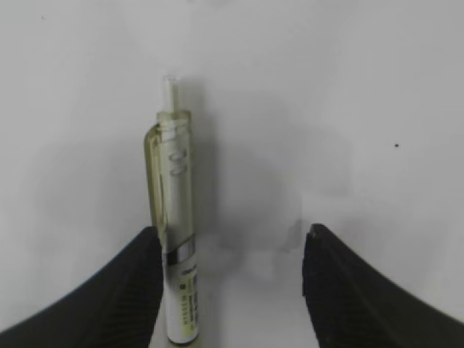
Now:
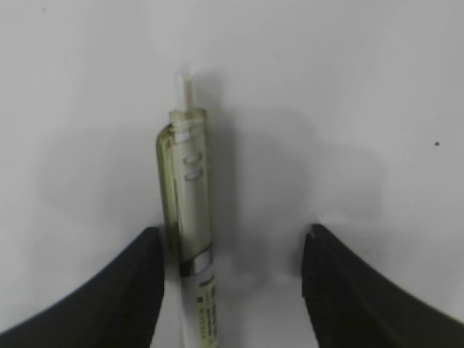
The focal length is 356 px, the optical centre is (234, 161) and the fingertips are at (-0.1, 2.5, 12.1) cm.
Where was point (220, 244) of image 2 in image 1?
[202, 230]
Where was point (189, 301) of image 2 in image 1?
[172, 286]
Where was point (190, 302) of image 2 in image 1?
[174, 289]
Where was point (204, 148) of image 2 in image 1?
[188, 146]
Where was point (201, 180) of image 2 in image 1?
[185, 175]
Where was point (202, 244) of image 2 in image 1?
[186, 235]
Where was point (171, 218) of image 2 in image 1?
[157, 210]
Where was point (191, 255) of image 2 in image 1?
[175, 244]
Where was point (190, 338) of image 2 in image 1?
[173, 324]
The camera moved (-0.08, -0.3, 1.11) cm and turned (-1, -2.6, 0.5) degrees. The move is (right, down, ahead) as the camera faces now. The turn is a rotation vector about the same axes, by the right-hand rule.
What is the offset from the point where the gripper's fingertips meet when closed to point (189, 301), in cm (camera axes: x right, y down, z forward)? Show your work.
Same point in image 1: (172, 286)
Lens distortion: small
Without the rotation = (172, 286) rotated by (1, 2.6, -0.5) degrees = (190, 279)
Parallax in y = 279 - 301 = -22 px
Pixels from centre = 279 - 161 = 118 px
Depth = (focal length * move down - pixels from centre * move ahead) / parallax = (356 * (-0.3) - 118 * 1.11) / (-22) = (-106.8 - 130.98) / (-22) = -237.78 / (-22) = 10.8 cm
Right of the camera = (x - centre x) * depth / focal length = (189 - 234) * 10.8 / 356 = -1.4 cm
Down from the camera = (y - centre y) * depth / focal length = (301 - 161) * 10.8 / 356 = 4.2 cm
Offset = (right, down, depth) - fingertips = (-1.4, 4.2, 10.8) - (-0.1, 2.5, 12.1) = (-1.3, 1.7, -1.3) cm
Between the fingers? yes
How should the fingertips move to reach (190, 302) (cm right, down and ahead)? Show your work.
Same point in image 1: (174, 289)
Lens distortion: small
Without the rotation = (174, 289) rotated by (1, 2.6, -0.5) degrees = (192, 282)
Parallax in y = 282 - 302 = -20 px
Pixels from centre = 282 - 161 = 121 px
Depth = (focal length * move down - pixels from centre * move ahead) / parallax = (356 * (-0.3) - 121 * 1.11) / (-20) = (-106.8 - 134.31) / (-20) = -241.11 / (-20) = 12.1 cm
Right of the camera = (x - centre x) * depth / focal length = (190 - 234) * 12.1 / 356 = -1.5 cm
Down from the camera = (y - centre y) * depth / focal length = (302 - 161) * 12.1 / 356 = 4.8 cm
Offset = (right, down, depth) - fingertips = (-1.5, 4.8, 12.1) - (-0.1, 2.5, 12.1) = (-1.4, 2.3, 0.0) cm
Between the fingers? no
